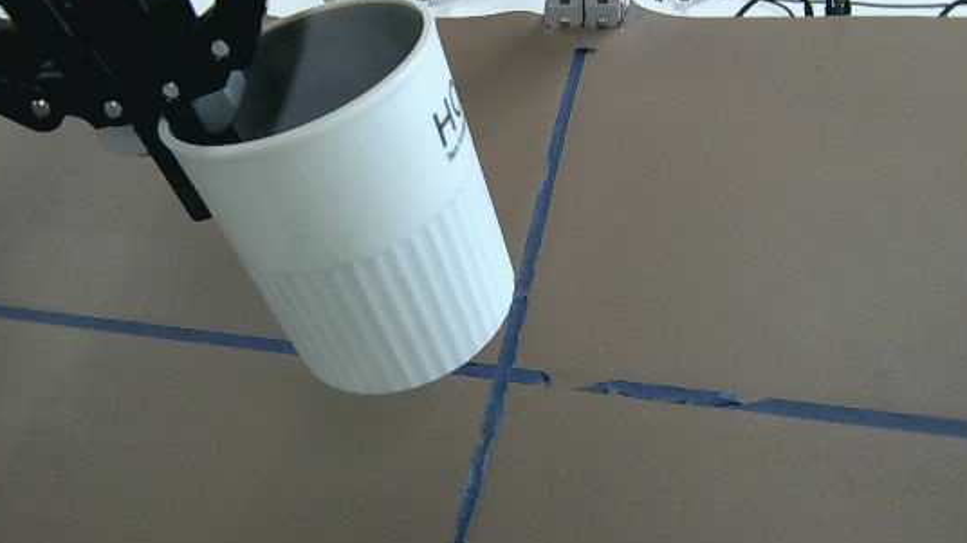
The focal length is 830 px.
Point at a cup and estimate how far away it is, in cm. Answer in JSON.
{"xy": [345, 192], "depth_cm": 25.0}
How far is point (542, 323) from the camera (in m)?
0.49
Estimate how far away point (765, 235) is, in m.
0.52
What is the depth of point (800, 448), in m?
0.41
